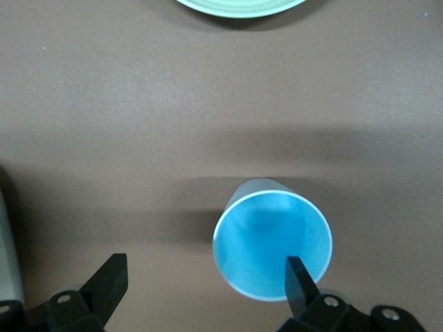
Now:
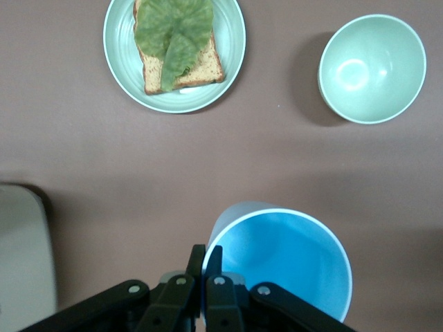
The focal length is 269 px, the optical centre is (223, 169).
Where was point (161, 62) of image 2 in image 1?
out of view
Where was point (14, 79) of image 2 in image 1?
out of view
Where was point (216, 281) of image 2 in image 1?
on the gripper
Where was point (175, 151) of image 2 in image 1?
[230, 100]
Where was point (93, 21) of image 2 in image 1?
out of view
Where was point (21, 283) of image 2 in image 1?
out of view
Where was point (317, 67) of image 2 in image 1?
out of view
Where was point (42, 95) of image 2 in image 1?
out of view
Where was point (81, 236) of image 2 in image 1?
[66, 244]
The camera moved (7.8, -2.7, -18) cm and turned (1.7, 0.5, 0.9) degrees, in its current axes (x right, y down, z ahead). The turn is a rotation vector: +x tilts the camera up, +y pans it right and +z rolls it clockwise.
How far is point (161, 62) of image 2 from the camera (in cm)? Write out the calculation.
Same point in image 1: out of view, so can't triangulate
Depth by eye ~ 37.6 cm
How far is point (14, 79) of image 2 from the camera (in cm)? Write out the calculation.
Same point in image 1: out of view, so can't triangulate
Depth by eye ~ 40.7 cm
